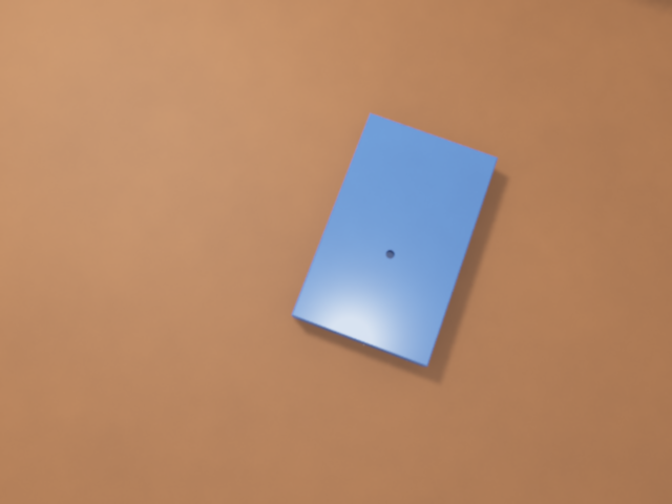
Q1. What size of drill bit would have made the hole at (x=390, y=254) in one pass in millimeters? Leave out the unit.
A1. 4

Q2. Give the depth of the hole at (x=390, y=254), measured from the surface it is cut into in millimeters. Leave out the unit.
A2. 5

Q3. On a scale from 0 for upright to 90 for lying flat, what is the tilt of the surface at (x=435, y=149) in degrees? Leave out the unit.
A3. 90

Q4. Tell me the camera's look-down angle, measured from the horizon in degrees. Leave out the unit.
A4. 78

